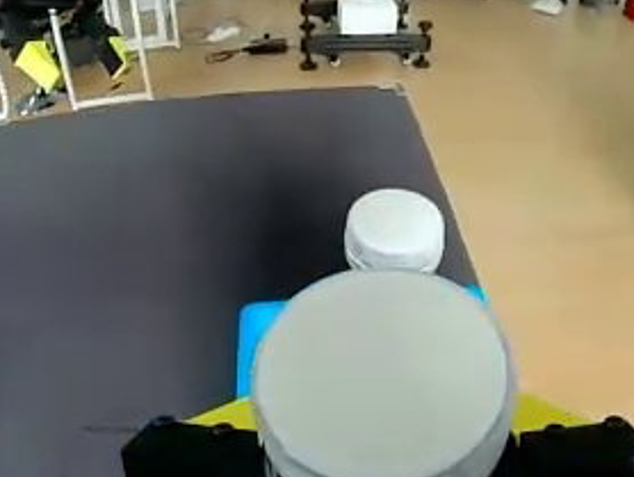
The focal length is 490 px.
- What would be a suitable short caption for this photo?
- Gripper above a dark table
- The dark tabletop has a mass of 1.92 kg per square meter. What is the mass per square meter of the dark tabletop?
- It is 1.92 kg per square meter.
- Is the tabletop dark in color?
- Yes, the tabletop is dark gray.
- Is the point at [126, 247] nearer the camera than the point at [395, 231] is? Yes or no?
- no
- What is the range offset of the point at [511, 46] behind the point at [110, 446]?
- The range offset of the point at [511, 46] beyond the point at [110, 446] is 226.6 centimeters.
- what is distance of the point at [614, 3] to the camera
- Looking through the camera, the point at [614, 3] is about 331.9 centimeters away.
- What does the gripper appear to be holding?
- A round, white-topped container
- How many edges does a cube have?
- Twelve edges
